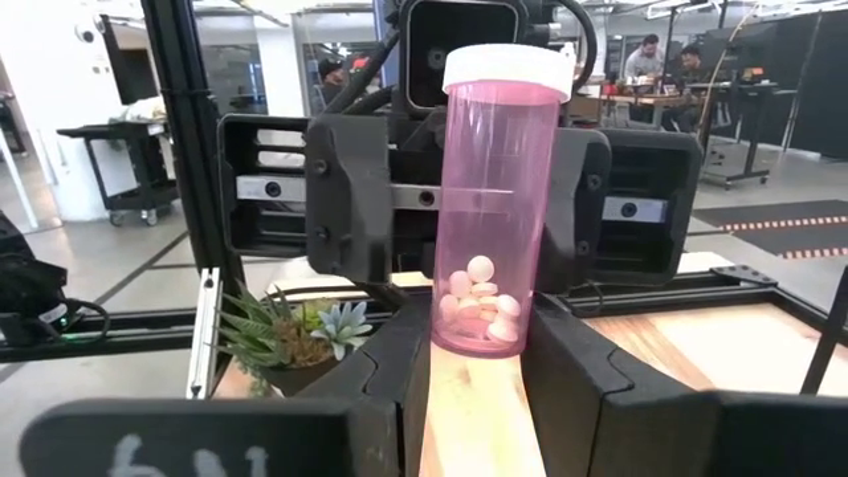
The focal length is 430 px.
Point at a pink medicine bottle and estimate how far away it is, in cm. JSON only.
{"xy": [508, 80], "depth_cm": 8.3}
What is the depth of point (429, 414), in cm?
42.3
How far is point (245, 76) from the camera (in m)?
4.343
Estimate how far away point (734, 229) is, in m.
3.217
